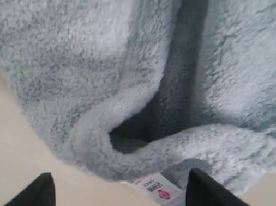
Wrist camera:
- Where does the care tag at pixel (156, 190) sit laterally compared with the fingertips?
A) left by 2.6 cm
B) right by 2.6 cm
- B
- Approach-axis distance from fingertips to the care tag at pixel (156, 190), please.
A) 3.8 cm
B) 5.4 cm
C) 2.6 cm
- B
